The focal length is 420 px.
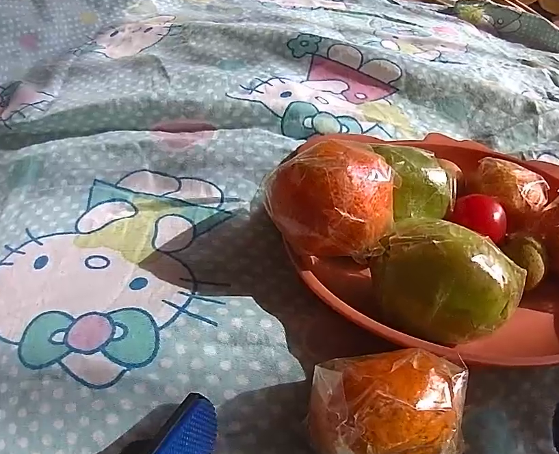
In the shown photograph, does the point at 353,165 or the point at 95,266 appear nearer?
the point at 353,165

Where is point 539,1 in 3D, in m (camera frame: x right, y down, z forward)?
(0.879, -0.890, 1.181)

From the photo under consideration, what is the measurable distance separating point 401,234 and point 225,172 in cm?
9.5

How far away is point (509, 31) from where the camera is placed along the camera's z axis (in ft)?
1.440

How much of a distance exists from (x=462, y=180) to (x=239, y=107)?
0.377ft

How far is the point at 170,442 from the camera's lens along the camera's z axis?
3.30 inches

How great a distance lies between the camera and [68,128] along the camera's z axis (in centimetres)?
20.4

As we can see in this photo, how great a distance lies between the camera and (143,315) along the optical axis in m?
0.132

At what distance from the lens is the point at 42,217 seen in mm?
172

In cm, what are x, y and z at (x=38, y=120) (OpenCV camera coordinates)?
(-13.4, -6.1, 19.8)

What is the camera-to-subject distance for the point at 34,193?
0.182m

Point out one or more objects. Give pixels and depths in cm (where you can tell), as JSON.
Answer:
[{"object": "orange-brown plate", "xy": [518, 354]}, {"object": "red tomato", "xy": [479, 215], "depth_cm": 15.4}]

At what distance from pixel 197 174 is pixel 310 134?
0.062 meters

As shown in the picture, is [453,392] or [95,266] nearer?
[453,392]

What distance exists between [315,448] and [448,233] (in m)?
0.075

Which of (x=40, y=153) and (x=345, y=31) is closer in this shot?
(x=40, y=153)

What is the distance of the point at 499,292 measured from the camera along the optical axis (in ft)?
0.377

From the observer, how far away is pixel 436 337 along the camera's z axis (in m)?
0.121
